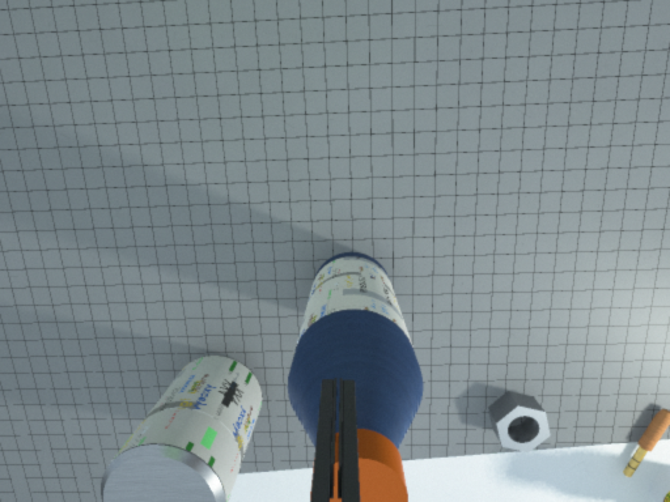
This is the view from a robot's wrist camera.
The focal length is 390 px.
the plug at 648,439 observed depth (centimetres): 32.1
larger camera distance the can at 189,438 or the bottle at 365,354: can
the surface at 593,243 depth from viewpoint (centimetres): 29.3
depth diff the nut at 524,430 - the surface at 84,7 (centimetres): 5.8
camera-nearest of the surface at 176,130 and the surface at 97,390: surface at 176,130
the surface at 356,145 depth estimate (centimetres): 28.1
point-to-point distance the nut at 524,430–the plug at 648,439 (centimetres): 10.2
depth to the surface at 571,416 (centimetres): 32.8
